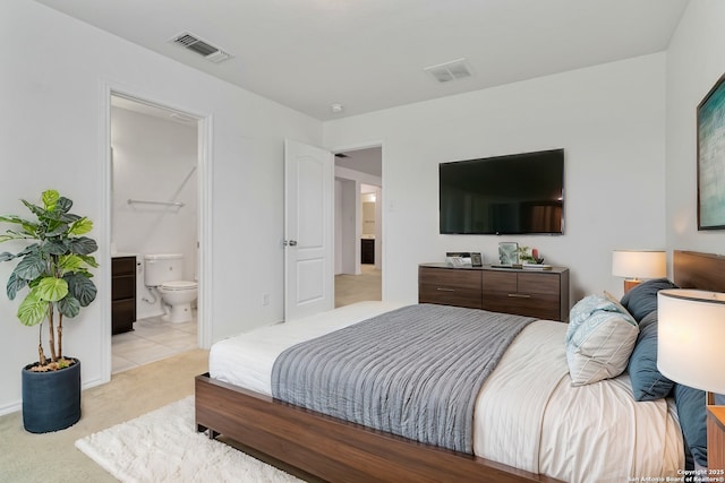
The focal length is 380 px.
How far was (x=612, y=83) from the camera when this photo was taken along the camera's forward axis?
3.32m

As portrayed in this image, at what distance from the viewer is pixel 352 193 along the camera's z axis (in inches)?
370

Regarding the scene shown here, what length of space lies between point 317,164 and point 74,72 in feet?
8.38

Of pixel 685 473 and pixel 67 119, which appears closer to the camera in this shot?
pixel 685 473

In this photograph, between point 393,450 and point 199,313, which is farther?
point 199,313

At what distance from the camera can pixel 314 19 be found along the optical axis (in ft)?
8.64

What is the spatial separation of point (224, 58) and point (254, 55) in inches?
10.4

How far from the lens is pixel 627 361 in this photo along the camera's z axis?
4.58ft

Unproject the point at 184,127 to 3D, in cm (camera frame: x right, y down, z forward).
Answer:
(-244, -156, 519)

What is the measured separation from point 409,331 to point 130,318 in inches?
136

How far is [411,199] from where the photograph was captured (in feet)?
14.5

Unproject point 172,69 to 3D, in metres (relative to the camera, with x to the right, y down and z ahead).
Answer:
(-1.63, -1.48, 3.27)

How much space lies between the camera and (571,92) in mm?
3494

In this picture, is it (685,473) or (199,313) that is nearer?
(685,473)

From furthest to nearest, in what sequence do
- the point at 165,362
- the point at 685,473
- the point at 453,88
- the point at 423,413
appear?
1. the point at 453,88
2. the point at 165,362
3. the point at 423,413
4. the point at 685,473

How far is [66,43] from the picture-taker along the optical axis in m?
2.61

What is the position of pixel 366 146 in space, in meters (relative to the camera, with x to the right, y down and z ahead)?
(0.05, -1.19, 4.75)

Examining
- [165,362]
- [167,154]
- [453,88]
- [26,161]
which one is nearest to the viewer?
[26,161]

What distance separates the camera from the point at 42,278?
86.2 inches

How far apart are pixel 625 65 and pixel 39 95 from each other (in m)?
4.48

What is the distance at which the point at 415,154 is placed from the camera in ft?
14.4

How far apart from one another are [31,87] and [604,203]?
443 centimetres

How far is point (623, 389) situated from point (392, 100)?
363cm
